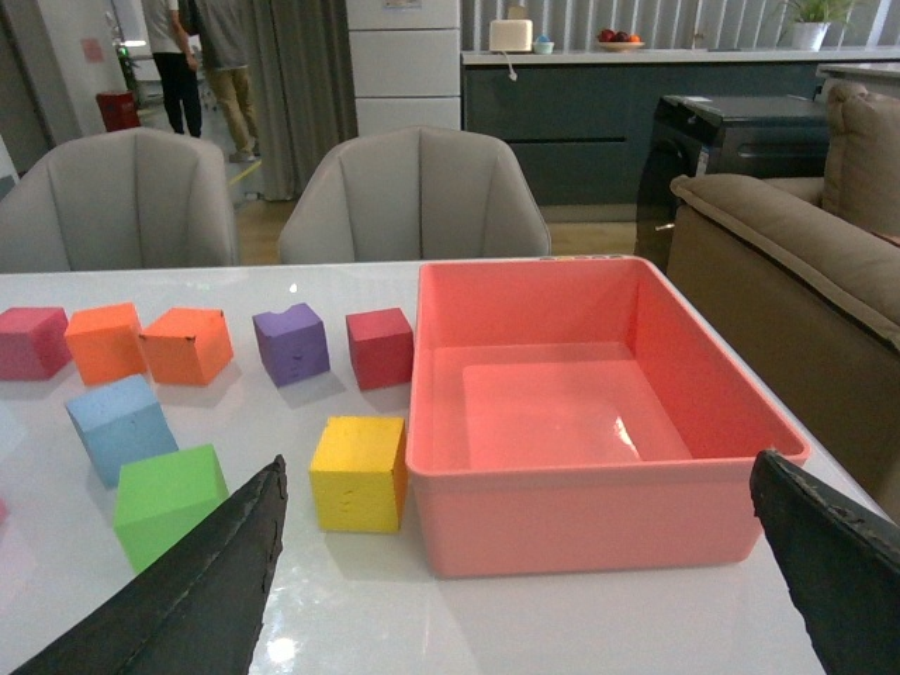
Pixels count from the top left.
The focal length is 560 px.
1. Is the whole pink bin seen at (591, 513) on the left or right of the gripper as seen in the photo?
Right
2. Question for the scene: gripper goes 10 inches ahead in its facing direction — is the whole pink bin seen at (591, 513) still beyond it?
No
